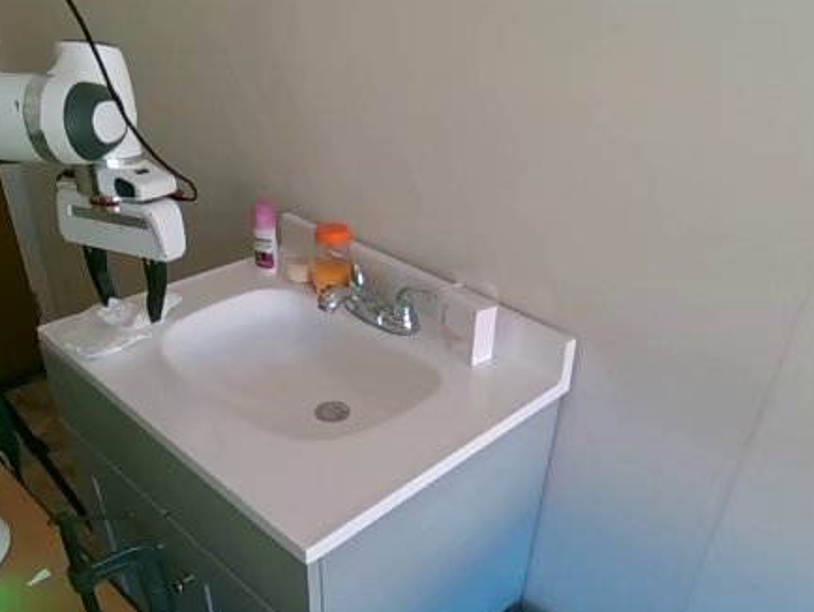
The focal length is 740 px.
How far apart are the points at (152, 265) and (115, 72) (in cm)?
23.5
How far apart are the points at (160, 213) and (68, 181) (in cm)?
17.2
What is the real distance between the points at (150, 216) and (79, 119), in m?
0.146
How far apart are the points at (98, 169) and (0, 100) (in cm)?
13.3
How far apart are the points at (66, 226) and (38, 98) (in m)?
0.242
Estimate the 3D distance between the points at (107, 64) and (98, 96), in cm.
7.5
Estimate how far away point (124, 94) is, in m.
0.905
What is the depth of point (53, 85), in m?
0.809
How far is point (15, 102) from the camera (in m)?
0.807
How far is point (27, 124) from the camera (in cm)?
81.2
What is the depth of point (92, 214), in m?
0.991
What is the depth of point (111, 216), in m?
0.976
